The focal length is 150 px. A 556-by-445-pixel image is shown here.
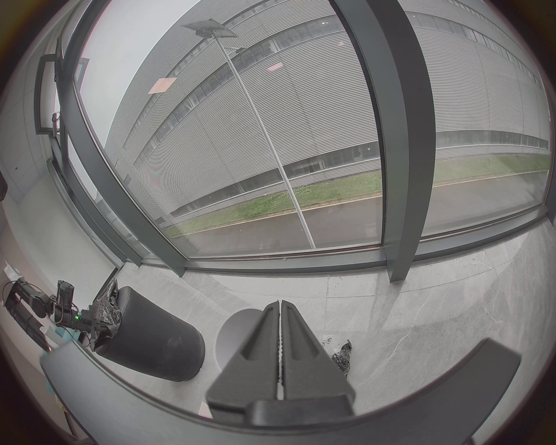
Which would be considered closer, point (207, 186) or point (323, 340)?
point (323, 340)

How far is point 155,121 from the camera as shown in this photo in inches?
16.70

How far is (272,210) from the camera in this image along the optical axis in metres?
0.608

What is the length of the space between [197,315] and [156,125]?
3.225ft

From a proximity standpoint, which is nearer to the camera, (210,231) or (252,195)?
(252,195)

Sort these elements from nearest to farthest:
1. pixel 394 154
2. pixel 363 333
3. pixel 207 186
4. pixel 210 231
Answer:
pixel 394 154
pixel 363 333
pixel 207 186
pixel 210 231

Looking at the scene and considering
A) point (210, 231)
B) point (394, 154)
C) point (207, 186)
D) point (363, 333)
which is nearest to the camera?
point (394, 154)

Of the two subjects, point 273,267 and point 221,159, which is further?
point 273,267

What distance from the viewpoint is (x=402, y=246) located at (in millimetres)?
356

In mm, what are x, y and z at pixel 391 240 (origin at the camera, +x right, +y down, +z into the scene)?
(382, 54, 424)

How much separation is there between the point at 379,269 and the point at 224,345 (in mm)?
641

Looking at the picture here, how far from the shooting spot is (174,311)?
31.74 inches

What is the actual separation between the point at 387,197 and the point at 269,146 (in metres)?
0.418

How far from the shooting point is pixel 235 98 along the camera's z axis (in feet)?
1.163

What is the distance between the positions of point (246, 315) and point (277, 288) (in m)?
0.275

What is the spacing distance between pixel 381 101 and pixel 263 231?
2.089 ft

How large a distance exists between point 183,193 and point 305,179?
0.580 metres

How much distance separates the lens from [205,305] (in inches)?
30.18

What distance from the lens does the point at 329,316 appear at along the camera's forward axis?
1.649 feet

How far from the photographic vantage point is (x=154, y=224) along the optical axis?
0.907 metres

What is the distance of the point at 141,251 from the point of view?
5.226ft

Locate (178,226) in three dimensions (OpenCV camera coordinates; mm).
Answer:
(-634, 21, 847)

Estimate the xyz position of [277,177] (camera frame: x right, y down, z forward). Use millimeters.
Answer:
(-1, -159, 507)
